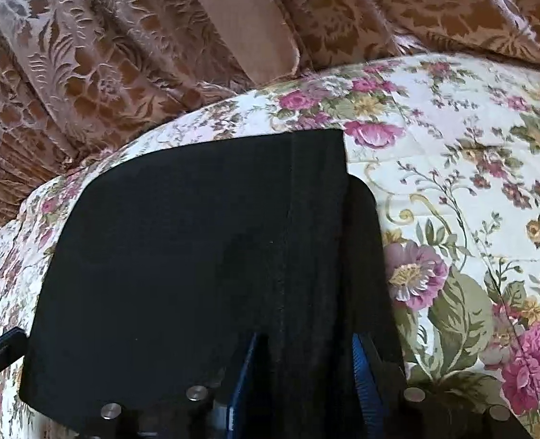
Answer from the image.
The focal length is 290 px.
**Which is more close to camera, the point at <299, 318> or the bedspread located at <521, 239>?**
point at <299, 318>

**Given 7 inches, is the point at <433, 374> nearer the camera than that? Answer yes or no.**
yes

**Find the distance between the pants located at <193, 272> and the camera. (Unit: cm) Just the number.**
16.0

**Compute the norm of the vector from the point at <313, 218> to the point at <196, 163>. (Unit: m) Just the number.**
0.108

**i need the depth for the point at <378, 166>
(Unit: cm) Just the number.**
24.5

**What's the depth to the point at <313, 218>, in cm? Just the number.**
15.0

